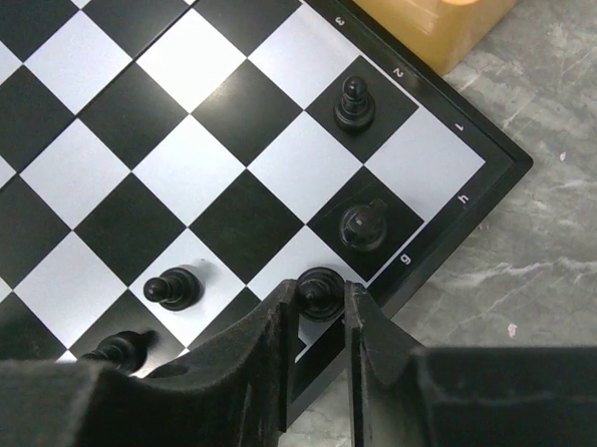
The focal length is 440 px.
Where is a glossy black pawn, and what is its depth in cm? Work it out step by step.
Location: (356, 104)
Endpoints: (335, 104), (374, 104)
Size in the image = 374 - 335 = 39 px
Physical size ≈ 1.5 cm
Depth = focal length * physical size / size in the image = 440 * 1.5 / 39 = 16.9 cm
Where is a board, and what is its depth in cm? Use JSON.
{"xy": [131, 149], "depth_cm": 16.8}
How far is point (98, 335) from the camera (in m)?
0.160
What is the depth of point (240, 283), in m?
0.161
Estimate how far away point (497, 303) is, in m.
0.175
